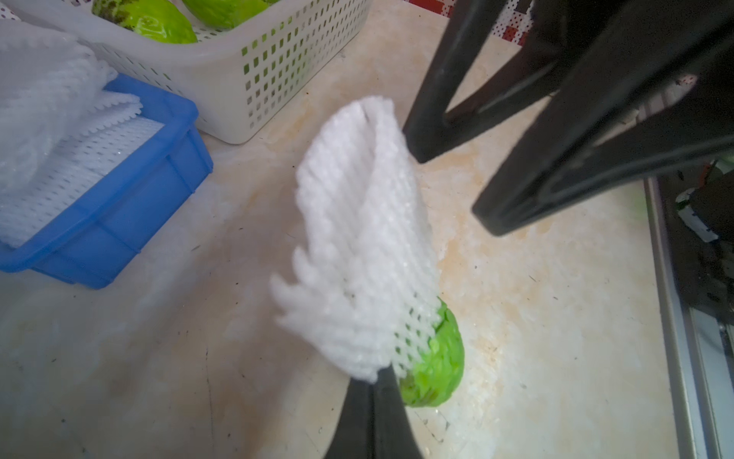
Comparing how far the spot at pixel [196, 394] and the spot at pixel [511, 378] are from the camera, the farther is the spot at pixel [511, 378].
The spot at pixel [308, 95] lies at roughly 29.9 centimeters from the camera.
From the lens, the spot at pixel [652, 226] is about 26.6 centimeters away.
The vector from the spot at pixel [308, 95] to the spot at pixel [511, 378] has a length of 31.9 centimeters.
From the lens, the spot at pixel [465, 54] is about 7.4 centimeters away.
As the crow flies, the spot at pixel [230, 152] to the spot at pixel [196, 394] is 18.7 centimeters.
